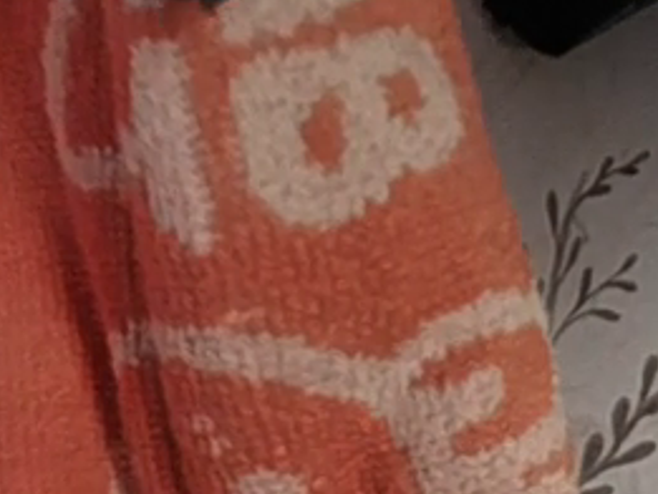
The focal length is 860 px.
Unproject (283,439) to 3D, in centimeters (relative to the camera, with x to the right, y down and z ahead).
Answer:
(-0.4, 1.8, 7.9)

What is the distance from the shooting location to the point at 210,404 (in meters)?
0.079

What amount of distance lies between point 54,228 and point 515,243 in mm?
54

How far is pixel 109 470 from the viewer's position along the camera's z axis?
9.7 centimetres

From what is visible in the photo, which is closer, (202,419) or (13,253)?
(202,419)

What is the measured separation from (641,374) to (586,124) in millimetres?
37

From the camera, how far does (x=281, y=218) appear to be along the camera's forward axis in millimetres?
75

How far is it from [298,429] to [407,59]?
3.6cm

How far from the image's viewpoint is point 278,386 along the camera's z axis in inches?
3.06

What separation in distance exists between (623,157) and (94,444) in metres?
0.083

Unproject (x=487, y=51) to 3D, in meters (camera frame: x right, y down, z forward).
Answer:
(0.023, -0.028, 0.121)

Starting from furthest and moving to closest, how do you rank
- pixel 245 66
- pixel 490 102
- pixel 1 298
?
pixel 490 102
pixel 1 298
pixel 245 66

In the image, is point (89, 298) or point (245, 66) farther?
point (89, 298)

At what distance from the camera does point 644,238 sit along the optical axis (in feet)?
0.389

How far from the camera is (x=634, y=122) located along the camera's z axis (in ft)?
0.396

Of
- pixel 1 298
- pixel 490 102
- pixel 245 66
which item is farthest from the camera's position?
pixel 490 102

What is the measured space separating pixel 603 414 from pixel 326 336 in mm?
56

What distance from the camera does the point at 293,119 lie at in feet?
0.245

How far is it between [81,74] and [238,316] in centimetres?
3.6

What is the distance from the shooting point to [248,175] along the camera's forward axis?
74 millimetres

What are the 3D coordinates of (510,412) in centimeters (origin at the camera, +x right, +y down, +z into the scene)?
(1.7, 1.6, 8.1)

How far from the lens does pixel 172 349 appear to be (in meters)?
0.079
